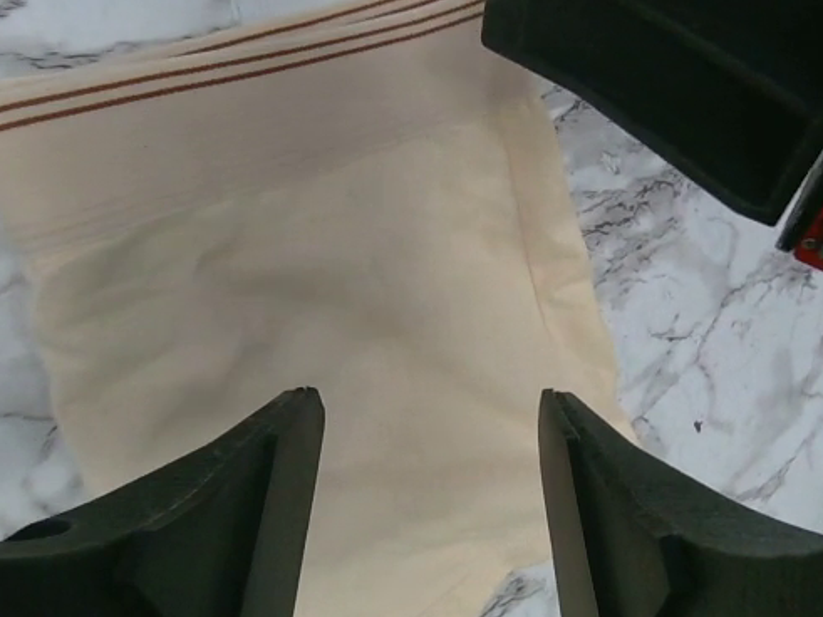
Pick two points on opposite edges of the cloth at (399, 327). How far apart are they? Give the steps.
True size ≈ 18.4 cm
Opposite edges: (69, 443), (586, 262)
Size in the image = √((586 - 69)² + (443 - 262)²) = 548 px
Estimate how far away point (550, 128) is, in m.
0.237
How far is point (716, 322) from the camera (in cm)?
31.5
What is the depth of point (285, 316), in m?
0.199
